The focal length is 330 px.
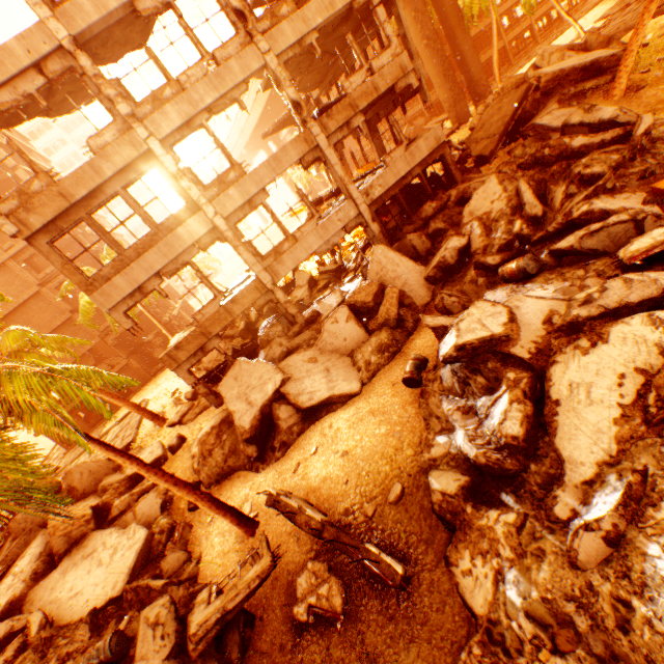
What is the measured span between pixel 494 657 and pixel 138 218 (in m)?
78.0

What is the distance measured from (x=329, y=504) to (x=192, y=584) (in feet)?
15.8

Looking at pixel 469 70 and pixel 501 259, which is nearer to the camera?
pixel 501 259

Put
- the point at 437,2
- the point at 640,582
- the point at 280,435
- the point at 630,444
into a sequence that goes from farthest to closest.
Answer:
the point at 437,2 > the point at 280,435 > the point at 630,444 > the point at 640,582

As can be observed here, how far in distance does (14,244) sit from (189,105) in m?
27.5

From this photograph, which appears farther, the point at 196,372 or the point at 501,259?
the point at 196,372

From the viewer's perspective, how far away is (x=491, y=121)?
53.0ft

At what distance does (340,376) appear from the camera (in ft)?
36.0

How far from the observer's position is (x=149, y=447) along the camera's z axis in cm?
1566

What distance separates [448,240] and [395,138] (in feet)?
29.5

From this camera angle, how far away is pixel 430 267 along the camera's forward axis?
12.0m

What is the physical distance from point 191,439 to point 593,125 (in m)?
19.2

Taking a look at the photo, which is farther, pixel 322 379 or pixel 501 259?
pixel 322 379

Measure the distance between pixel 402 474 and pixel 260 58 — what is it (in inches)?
544

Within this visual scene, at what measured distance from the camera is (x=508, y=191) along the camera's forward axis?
10.9 meters

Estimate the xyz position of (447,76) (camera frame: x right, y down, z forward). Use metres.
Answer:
(9.52, -21.05, 27.33)

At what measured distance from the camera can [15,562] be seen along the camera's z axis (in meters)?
12.0

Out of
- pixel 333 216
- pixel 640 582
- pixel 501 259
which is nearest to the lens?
pixel 640 582

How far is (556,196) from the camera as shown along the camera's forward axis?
369 inches

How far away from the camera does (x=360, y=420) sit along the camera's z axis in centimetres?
924

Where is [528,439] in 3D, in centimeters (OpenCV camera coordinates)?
(335, 183, 565)

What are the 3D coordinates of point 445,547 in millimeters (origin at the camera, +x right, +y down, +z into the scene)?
(2062, 3908, 6027)

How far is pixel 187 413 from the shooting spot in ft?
56.3
